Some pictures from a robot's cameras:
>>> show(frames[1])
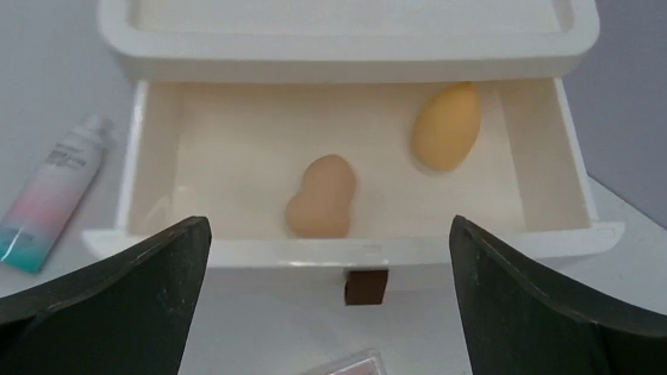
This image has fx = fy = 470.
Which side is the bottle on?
Left
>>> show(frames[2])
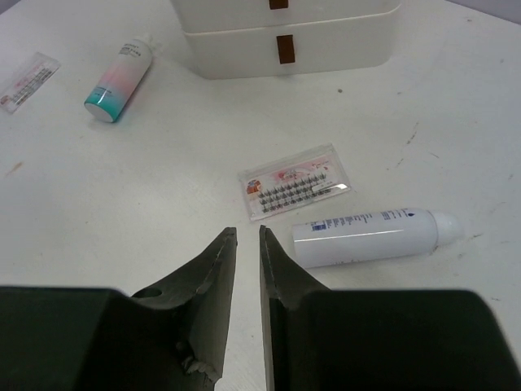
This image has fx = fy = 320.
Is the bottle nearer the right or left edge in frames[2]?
Right
